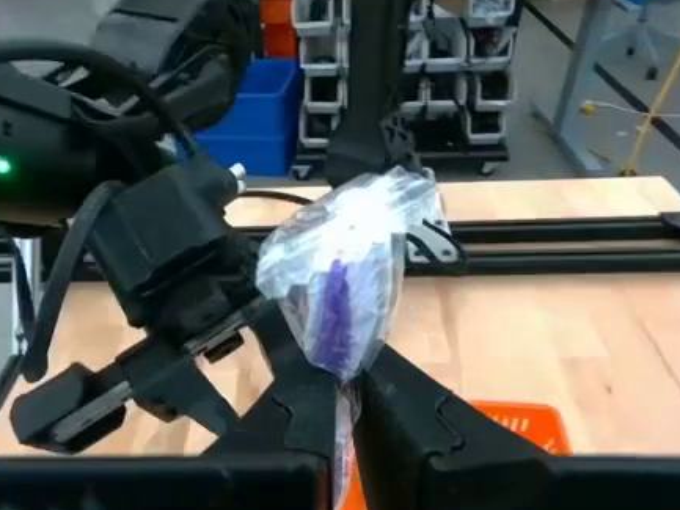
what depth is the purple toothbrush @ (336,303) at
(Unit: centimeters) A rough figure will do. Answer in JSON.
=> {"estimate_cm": 9}
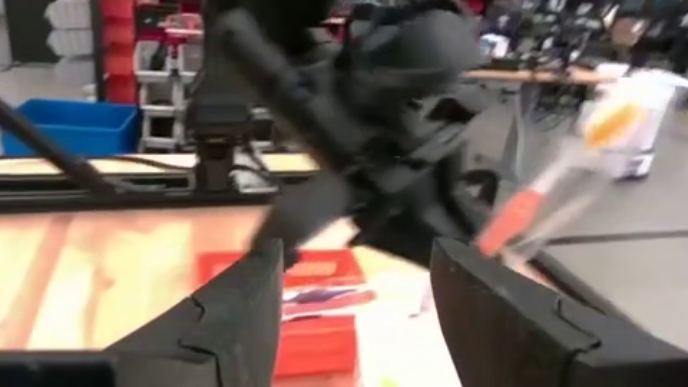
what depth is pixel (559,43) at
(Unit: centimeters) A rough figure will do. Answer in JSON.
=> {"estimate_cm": 311}
